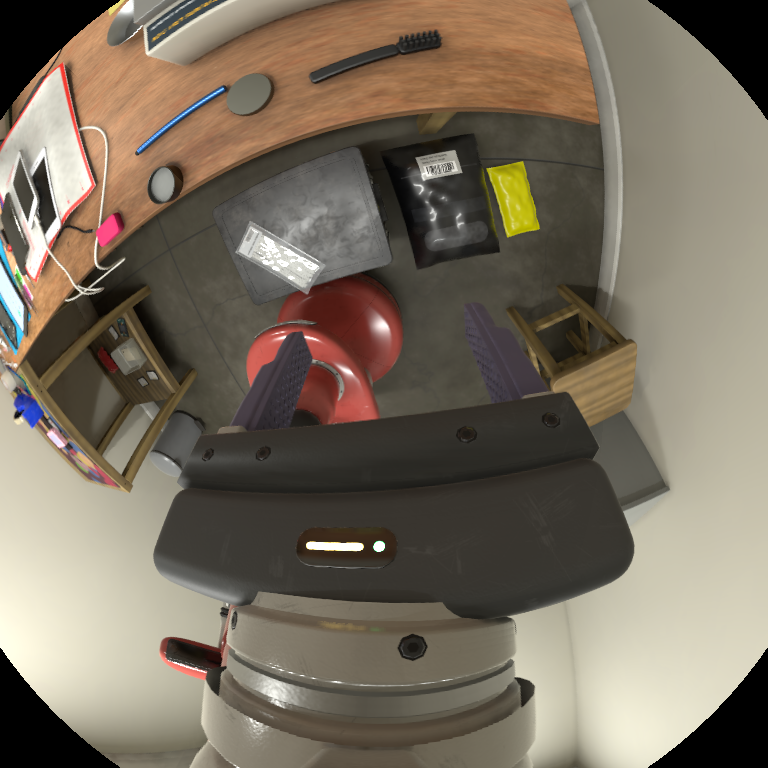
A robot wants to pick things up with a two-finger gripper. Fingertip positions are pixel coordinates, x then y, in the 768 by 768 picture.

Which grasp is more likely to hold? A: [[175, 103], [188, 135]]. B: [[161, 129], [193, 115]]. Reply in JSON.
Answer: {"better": "A", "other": "too_narrow"}

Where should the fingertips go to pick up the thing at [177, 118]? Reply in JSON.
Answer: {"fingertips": [[174, 105], [179, 140]]}

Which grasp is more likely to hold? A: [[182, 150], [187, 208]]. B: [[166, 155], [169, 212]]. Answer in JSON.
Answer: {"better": "B", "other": "slips"}

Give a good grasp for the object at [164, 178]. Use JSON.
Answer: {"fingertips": [[167, 212], [168, 155]]}

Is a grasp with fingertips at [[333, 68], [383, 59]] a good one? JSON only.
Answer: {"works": false, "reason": "too_narrow"}

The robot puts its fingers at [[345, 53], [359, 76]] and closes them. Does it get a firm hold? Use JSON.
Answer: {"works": true}

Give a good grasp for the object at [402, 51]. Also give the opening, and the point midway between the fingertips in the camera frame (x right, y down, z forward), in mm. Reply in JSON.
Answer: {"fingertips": [[390, 31], [406, 69]], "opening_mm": 45, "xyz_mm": [11, -261, 104]}

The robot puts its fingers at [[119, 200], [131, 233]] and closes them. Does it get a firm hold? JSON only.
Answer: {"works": false, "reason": "slips"}

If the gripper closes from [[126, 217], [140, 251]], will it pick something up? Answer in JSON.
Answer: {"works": false, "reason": "misses"}

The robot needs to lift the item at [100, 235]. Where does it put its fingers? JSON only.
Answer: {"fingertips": [[106, 213], [118, 245]]}

